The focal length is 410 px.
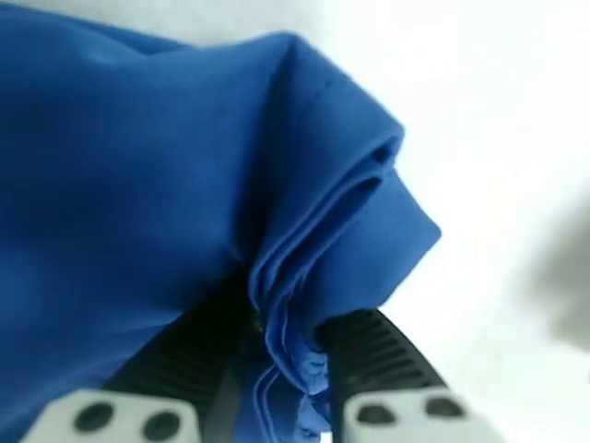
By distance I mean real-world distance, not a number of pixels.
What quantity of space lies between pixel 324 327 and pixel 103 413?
54 millimetres

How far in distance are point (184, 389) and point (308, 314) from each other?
38 millimetres

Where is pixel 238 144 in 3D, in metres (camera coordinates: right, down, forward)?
(-0.015, -0.018, 0.094)

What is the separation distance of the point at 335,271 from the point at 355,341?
1.8cm

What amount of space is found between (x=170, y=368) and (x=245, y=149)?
50mm

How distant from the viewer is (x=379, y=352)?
0.095m

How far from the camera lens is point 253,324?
0.111 metres

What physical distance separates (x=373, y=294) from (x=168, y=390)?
0.179 ft

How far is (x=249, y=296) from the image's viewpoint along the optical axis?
0.112 m

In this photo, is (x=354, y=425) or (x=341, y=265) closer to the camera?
(x=354, y=425)

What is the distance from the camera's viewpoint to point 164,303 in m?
0.116

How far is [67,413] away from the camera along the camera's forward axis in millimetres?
71

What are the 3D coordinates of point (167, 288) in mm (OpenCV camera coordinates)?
(-37, 18, 114)

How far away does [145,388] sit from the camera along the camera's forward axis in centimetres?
8.2

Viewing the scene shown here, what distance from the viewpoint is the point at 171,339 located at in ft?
0.316

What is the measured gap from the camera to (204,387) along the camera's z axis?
0.083m

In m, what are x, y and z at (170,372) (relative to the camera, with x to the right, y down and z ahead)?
(-0.028, 0.031, 0.087)

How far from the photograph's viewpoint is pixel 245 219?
0.105 metres

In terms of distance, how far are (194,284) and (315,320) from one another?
0.114 ft
